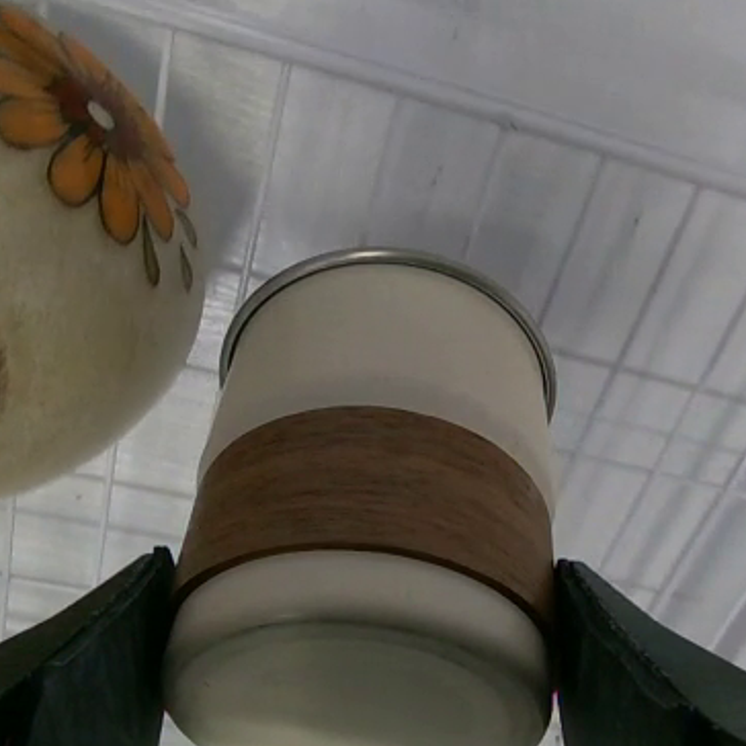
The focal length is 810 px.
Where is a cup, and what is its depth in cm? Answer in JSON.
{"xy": [359, 652], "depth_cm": 11.4}
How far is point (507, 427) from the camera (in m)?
0.144
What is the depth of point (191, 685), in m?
0.121
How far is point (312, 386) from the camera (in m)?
0.140
